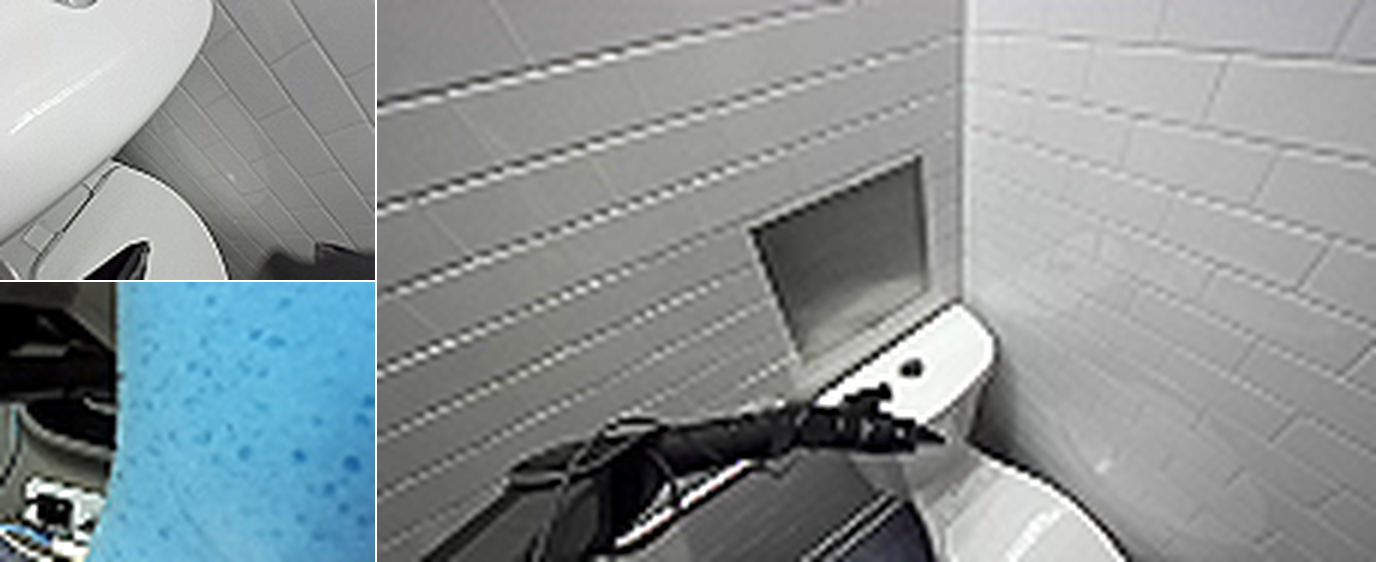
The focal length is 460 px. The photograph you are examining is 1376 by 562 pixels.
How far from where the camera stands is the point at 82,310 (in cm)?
22.5

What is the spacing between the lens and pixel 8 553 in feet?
3.287

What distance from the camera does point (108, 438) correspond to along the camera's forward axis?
15.49 inches

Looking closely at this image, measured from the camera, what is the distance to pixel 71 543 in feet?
1.407

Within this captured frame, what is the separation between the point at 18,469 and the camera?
460 mm

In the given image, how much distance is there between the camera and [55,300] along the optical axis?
0.209m

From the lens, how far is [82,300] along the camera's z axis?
221 millimetres

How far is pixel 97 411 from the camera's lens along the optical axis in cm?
42.2
